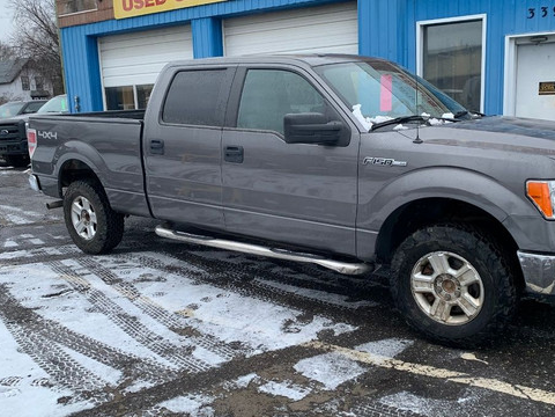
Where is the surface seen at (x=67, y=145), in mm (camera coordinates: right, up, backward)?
(-2178, 655, -6184)

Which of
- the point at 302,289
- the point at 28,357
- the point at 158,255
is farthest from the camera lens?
the point at 158,255

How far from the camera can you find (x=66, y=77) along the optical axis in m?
16.5

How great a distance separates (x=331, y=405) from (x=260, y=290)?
1.97 metres

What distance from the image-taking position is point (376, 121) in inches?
162

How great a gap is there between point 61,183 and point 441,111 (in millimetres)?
4139

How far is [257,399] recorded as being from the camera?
325cm

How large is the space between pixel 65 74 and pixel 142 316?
13.7 metres

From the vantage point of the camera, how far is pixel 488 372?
344 cm

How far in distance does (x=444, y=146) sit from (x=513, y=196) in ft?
1.77

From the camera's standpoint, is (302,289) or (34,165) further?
(34,165)

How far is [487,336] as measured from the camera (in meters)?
3.58

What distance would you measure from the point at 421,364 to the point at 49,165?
467 cm

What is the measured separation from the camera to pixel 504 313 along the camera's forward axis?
138 inches

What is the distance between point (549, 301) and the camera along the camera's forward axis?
3.39 metres

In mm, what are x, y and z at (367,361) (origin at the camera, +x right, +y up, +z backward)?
(558, -953, -3632)

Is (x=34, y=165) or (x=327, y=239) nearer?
(x=327, y=239)

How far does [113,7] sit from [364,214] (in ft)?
41.2

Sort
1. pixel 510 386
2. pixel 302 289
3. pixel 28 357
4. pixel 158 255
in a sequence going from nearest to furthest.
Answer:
pixel 510 386 → pixel 28 357 → pixel 302 289 → pixel 158 255

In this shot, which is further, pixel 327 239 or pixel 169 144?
pixel 169 144

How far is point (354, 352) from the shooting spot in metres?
3.76

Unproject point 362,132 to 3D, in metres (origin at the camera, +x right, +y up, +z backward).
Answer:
(0.58, 0.52, -3.99)

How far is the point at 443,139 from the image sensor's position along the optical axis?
373 cm
